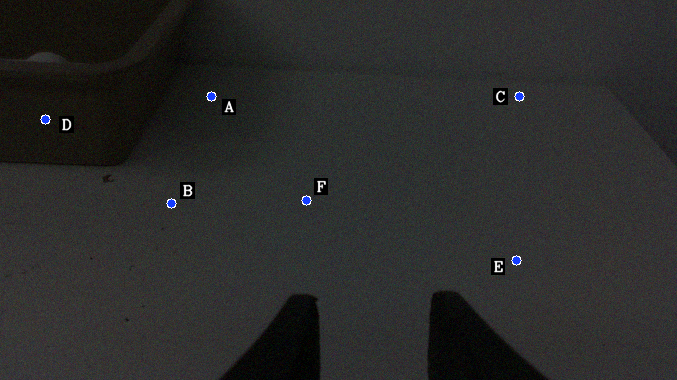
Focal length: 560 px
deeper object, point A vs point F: point A
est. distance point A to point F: 18.3 cm
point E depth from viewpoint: 36.4 cm
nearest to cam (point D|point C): point D
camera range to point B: 39.4 cm
